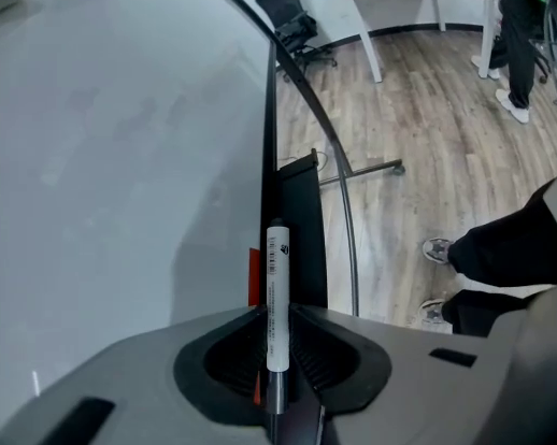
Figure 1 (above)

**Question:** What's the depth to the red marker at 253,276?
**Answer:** about 12 centimeters

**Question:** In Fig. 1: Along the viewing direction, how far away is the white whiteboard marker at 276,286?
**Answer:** about 11 centimeters

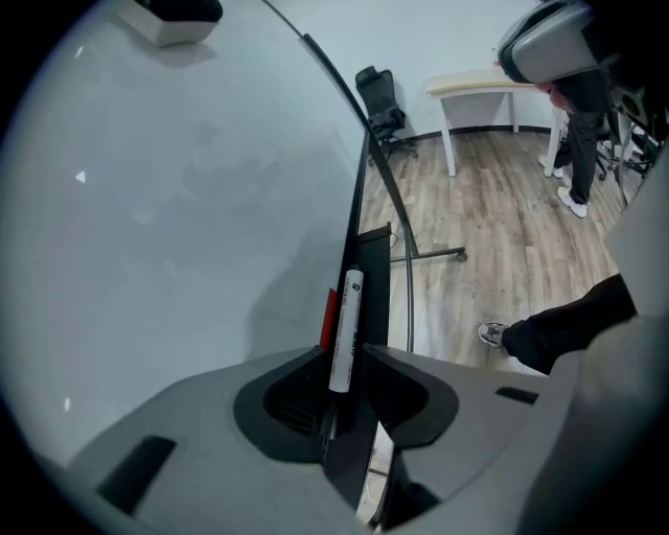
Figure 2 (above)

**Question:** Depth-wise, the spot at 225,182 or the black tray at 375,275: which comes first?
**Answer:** the spot at 225,182

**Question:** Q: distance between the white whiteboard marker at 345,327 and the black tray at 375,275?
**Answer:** about 6 centimeters

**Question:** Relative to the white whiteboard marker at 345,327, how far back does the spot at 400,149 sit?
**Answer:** about 166 centimeters

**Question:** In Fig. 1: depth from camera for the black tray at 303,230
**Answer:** about 13 centimeters

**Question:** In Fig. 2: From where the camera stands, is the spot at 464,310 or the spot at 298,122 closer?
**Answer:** the spot at 298,122

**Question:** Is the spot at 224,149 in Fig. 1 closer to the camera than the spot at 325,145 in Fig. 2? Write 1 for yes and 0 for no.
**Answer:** 1

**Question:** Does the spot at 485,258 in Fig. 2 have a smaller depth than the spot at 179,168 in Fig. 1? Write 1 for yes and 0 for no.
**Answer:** 0

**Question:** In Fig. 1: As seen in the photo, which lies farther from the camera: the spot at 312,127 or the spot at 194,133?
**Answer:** the spot at 312,127

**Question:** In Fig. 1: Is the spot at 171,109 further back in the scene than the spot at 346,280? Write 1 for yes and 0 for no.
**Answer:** 0

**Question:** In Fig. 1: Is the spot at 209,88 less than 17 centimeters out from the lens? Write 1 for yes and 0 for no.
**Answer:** 1

